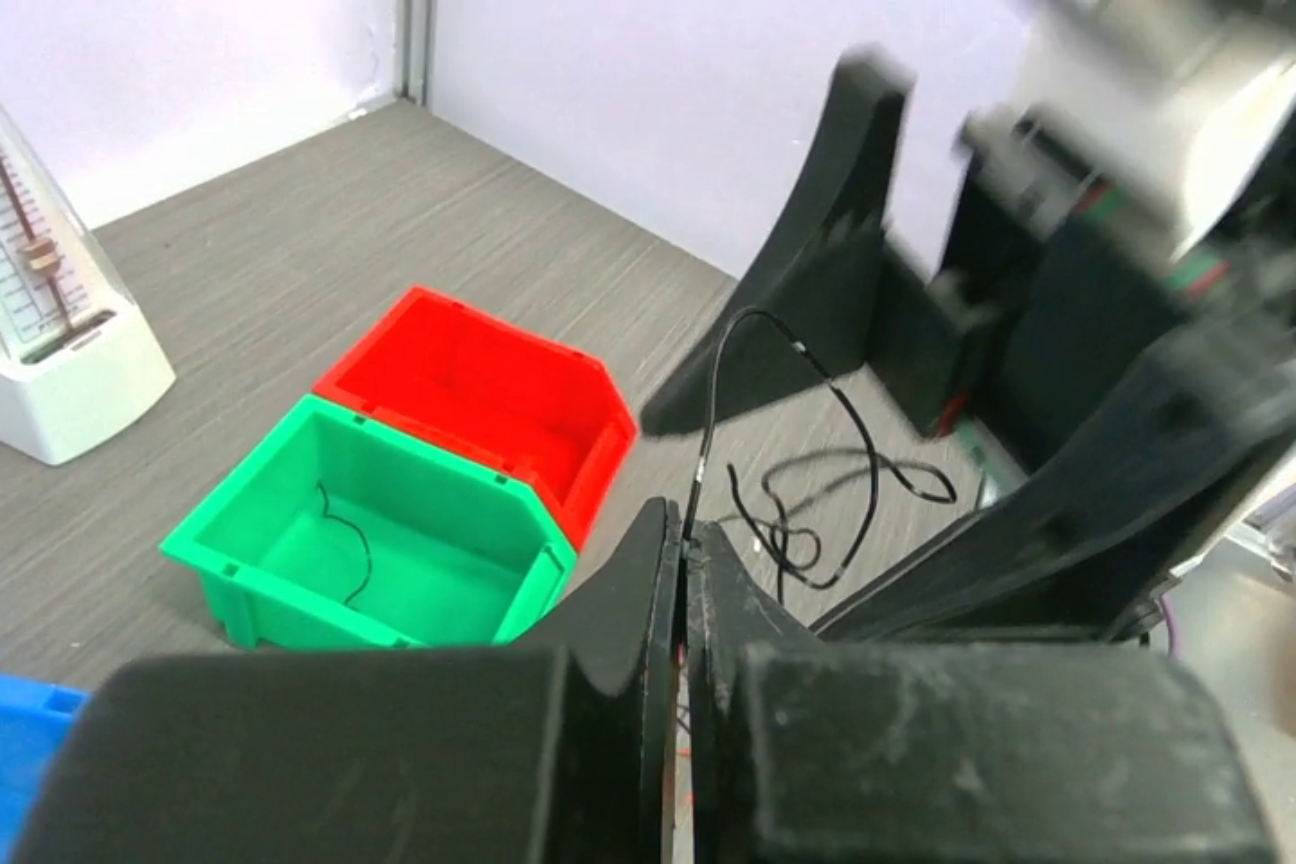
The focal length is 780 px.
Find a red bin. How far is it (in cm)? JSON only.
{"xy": [467, 382], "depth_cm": 56.7}
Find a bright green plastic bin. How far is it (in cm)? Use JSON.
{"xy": [461, 553], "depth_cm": 49.5}
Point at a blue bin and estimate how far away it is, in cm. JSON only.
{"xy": [0, 715], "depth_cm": 28.6}
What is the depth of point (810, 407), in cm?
69.1
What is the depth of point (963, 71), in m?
0.642
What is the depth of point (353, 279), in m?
0.629
